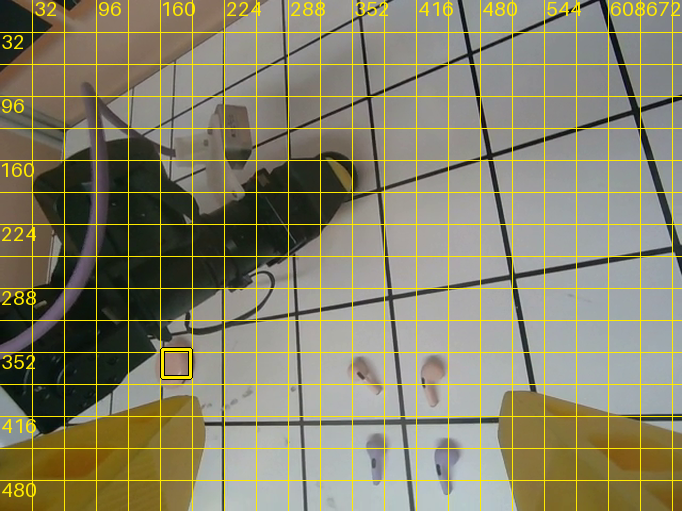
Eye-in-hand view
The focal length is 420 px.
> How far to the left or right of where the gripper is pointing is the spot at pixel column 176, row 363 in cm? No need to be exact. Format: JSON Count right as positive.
{"right_cm": -18}
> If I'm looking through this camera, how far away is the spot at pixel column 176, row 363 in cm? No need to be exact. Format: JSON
{"result_cm": 46}
